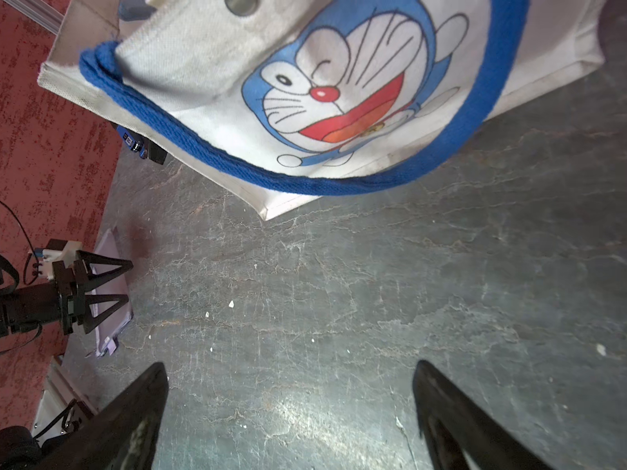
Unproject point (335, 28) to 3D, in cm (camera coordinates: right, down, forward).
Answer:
(0.9, -8.8, 12.0)

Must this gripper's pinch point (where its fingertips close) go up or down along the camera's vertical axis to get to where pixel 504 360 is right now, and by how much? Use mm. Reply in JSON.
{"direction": "down", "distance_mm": 35}

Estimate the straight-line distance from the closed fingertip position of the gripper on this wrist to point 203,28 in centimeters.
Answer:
12.9

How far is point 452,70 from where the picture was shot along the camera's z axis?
0.584 feet

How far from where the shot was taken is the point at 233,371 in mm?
319

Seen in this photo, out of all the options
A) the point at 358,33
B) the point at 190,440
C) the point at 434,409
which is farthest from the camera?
the point at 190,440

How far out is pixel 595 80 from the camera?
217 mm

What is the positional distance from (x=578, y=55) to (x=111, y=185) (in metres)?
0.89

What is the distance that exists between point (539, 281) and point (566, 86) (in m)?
0.14

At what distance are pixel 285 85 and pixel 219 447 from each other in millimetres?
364

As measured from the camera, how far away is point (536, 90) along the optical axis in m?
0.23

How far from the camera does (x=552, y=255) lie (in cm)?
20.7

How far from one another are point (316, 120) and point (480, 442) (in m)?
0.17

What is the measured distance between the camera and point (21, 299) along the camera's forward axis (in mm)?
321

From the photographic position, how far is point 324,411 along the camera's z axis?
0.848 ft

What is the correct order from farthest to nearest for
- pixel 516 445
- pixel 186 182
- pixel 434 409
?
pixel 186 182, pixel 434 409, pixel 516 445

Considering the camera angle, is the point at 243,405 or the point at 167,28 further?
the point at 243,405

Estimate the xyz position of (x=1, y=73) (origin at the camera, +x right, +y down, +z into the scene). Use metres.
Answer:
(-0.665, -0.321, 0.483)

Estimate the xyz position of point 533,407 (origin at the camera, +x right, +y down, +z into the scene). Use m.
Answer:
(0.145, 0.107, 0.196)

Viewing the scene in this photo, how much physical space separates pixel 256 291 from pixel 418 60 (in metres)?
0.27

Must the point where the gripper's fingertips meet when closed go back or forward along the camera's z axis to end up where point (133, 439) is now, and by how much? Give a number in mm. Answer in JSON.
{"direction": "back", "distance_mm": 19}

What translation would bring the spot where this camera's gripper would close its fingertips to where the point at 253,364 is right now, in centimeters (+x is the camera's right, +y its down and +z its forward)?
(-6.2, 9.3, 21.1)

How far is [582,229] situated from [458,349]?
0.11 meters

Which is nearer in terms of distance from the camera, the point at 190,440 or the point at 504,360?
the point at 504,360

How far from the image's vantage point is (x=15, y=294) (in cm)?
32.0

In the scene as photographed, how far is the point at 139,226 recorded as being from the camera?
19.88 inches
